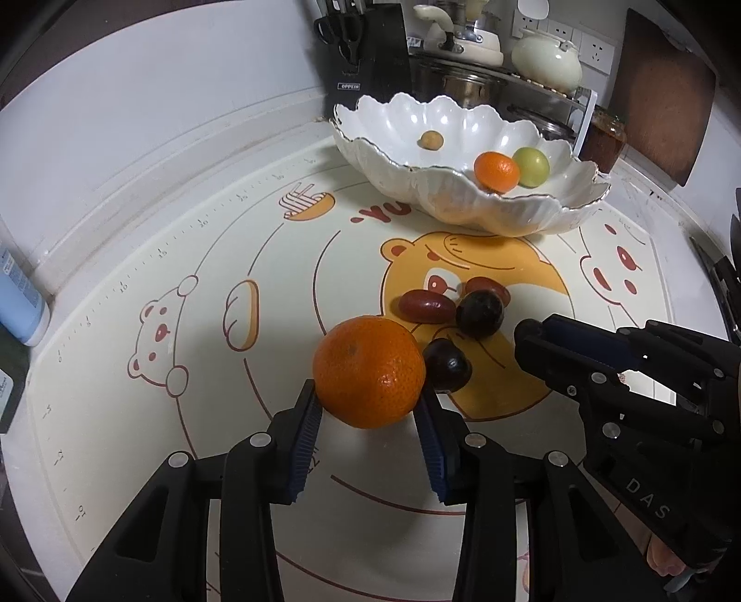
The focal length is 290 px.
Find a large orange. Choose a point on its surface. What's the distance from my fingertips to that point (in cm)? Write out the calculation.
Where the fingertips would meet: at (366, 388), depth ≈ 13.1 cm
Large orange: at (369, 372), depth ≈ 9.5 cm
Forward = object depth - fingertip depth = 9.5 - 13.1 = -3.6 cm
Right of the fingertips ≈ 0.1 cm
Down from the fingertips ≈ -1.5 cm
Total distance = sqrt(forward^2 + right^2 + down^2) = sqrt((-3.6)^2 + 0.1^2 + (-1.5)^2) = 3.9 cm
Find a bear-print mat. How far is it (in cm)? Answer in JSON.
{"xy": [185, 260], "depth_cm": 20.0}
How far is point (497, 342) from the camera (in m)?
0.162
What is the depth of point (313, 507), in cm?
10.8
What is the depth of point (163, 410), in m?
0.129
